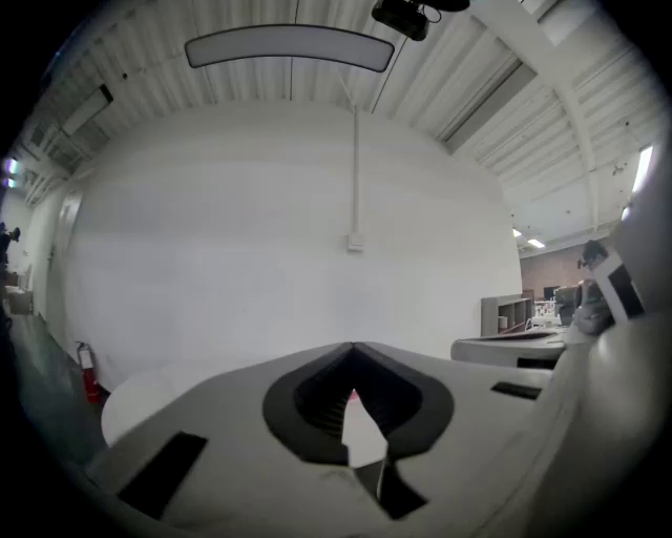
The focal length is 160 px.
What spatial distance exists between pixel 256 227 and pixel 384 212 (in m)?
0.708

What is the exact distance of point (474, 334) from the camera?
907 millimetres

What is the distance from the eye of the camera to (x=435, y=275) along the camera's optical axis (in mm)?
904

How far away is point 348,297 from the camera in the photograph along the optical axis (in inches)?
29.84

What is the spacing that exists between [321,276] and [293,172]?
61.9cm

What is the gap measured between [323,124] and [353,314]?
51.51 inches

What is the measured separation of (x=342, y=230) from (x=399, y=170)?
25.76 inches

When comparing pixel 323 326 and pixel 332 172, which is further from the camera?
pixel 332 172

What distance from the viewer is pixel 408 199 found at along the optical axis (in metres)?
0.956

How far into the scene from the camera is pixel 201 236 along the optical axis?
63.6 cm

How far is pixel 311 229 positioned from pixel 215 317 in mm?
626

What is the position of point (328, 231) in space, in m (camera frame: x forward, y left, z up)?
(0.796, 0.076, 0.177)

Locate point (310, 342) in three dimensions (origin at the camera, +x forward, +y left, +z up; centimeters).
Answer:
(67.6, 15.0, -34.8)

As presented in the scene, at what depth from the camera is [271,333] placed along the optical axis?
644 millimetres

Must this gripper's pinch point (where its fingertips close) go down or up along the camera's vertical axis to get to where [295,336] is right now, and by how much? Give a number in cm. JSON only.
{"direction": "down", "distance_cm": 26.8}

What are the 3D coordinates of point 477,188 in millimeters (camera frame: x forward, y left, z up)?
(1225, -1364, 791)

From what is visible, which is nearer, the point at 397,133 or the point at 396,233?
the point at 396,233

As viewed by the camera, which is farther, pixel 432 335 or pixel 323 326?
pixel 432 335

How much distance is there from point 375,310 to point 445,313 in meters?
0.498

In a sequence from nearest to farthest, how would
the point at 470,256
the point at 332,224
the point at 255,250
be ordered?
the point at 255,250
the point at 332,224
the point at 470,256

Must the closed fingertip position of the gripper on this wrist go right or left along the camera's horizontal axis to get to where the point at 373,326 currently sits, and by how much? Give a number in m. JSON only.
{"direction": "right", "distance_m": 0.144}

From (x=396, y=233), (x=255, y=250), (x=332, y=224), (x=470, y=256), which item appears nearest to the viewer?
(x=255, y=250)

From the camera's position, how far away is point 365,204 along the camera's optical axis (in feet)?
2.861

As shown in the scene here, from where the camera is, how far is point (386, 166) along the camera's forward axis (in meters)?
0.964

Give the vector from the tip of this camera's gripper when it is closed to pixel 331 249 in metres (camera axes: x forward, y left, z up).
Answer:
(0.673, 0.067, 0.137)

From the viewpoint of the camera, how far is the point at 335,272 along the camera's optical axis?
2.515 ft

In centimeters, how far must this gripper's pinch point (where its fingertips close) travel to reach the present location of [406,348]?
84.3
